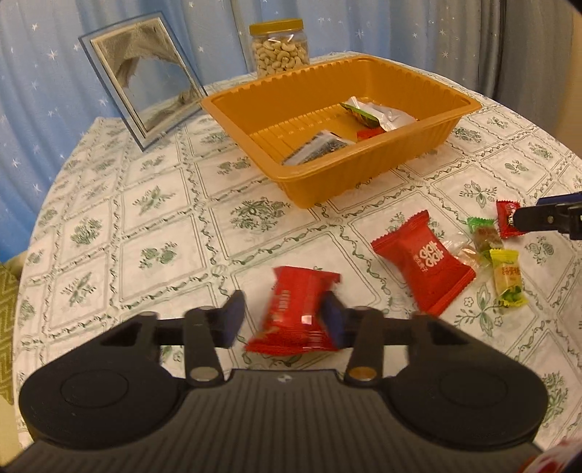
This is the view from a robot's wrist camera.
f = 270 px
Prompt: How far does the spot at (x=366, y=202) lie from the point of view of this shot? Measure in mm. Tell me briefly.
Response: It's roughly 233 mm from the lens.

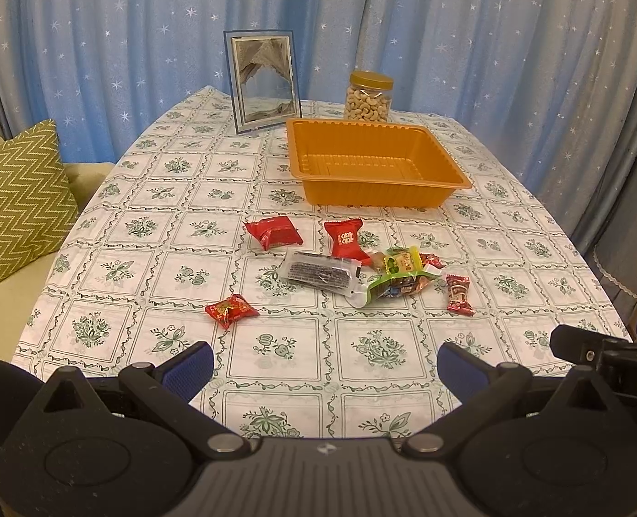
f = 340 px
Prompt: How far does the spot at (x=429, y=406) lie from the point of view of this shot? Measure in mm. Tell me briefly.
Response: It's roughly 277 mm from the lens.

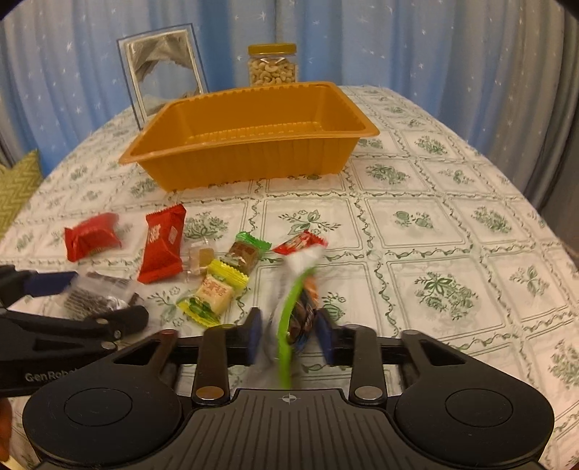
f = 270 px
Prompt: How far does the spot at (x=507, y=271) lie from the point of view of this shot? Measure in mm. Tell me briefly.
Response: It's roughly 183 mm from the lens.

